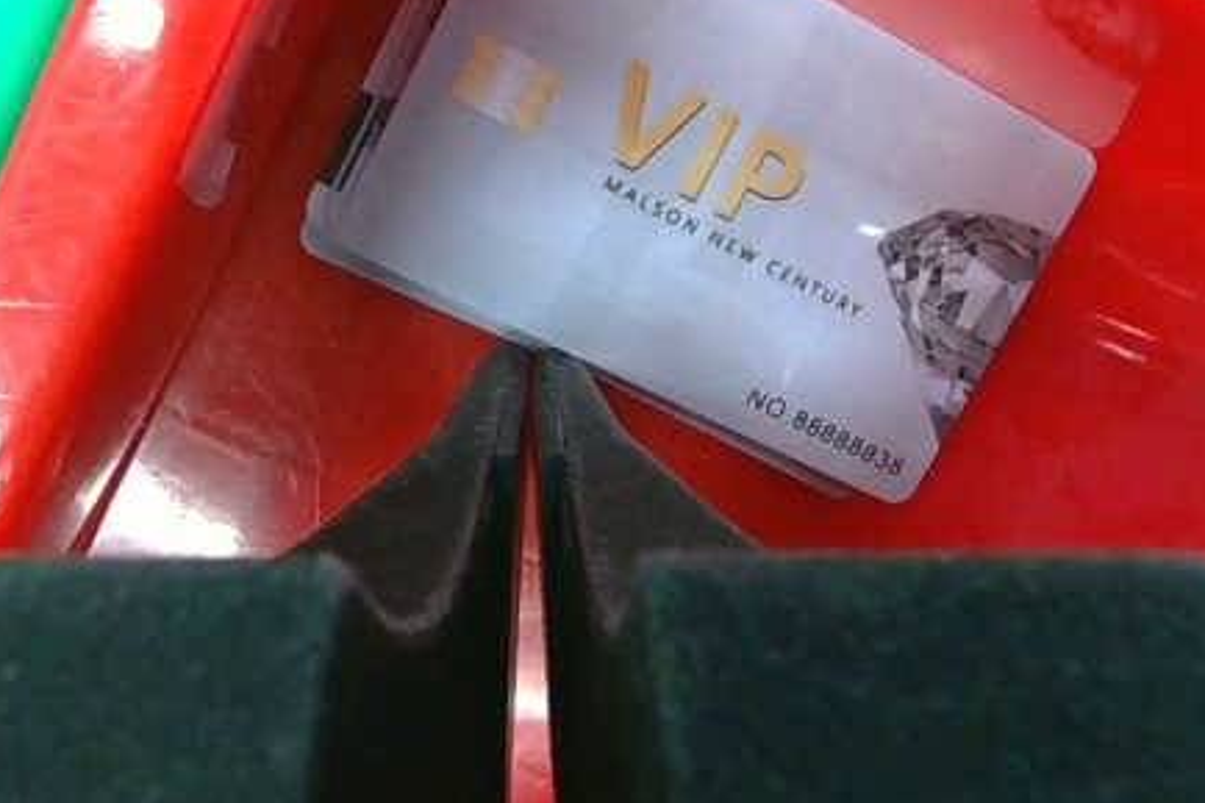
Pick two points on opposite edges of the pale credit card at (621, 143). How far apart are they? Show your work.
Physical size ~ 8.9 cm
Endpoints: (395, 27), (1000, 338)
Apparent size = sqrt((1000 - 395)**2 + (338 - 27)**2) = 680 px
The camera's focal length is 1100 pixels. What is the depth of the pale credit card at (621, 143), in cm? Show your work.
Depth = focal length * physical size / apparent size = 1100 * 8.9 / 680 = 14.4 cm
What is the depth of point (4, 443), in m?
0.071
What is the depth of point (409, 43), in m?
0.131
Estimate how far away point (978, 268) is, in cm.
14.4
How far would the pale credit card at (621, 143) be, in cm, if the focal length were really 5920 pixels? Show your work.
Depth = focal length * physical size / apparent size = 5920 * 8.9 / 680 = 77.5 cm
